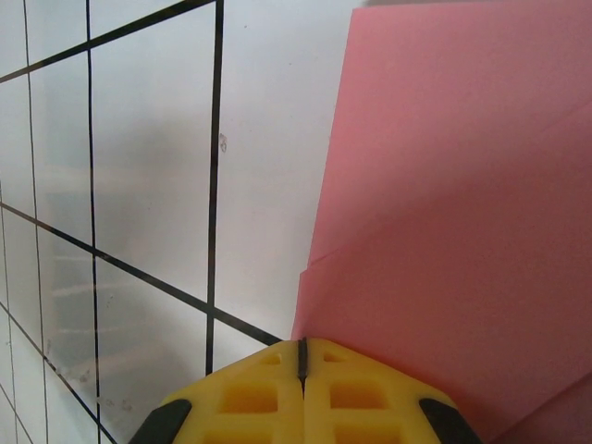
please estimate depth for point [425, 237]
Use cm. around 7.0 centimeters
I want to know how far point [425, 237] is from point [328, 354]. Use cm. around 3.3 centimeters
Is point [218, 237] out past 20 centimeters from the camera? no
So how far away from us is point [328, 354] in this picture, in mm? around 81 millimeters
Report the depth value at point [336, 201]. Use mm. around 84 millimeters
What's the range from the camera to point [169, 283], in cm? around 14.1 centimeters
